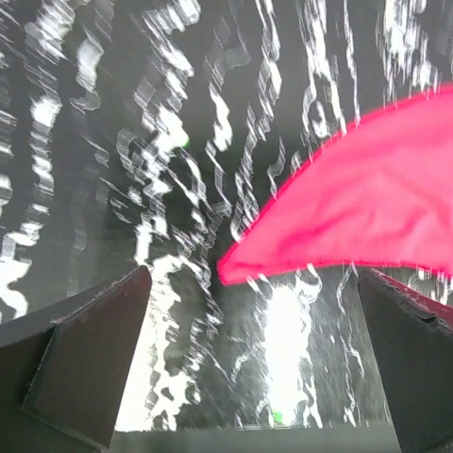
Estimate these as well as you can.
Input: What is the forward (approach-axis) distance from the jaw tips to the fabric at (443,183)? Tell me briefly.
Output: 22.2 centimeters from the fingertips.
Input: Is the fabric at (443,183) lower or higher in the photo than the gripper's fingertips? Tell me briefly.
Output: The fabric at (443,183) is higher in the photo.
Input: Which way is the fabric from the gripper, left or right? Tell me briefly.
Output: My answer: right.
